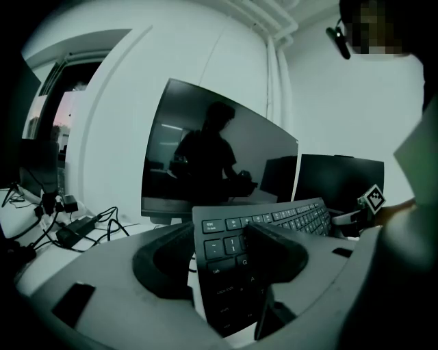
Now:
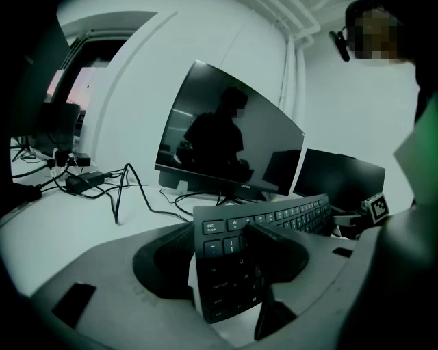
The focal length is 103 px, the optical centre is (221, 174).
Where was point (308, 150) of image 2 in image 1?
[303, 155]
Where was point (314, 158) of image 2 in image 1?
[310, 163]
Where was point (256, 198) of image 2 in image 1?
hidden
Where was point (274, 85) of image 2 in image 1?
[260, 92]
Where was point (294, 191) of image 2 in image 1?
[295, 200]
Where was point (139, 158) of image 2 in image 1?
[127, 194]
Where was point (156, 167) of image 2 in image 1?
[143, 214]
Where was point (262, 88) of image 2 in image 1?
[247, 97]
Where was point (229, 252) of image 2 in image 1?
on the gripper
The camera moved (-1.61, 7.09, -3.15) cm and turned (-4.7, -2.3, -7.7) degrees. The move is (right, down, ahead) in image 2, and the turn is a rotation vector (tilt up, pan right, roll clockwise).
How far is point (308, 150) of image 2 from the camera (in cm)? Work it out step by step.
Same point in image 1: (303, 155)
Lens distortion: too large to triangulate
Depth ~ 56.8 cm
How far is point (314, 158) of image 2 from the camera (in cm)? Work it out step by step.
Same point in image 1: (310, 163)
Lens distortion: too large to triangulate
Depth ~ 52.7 cm
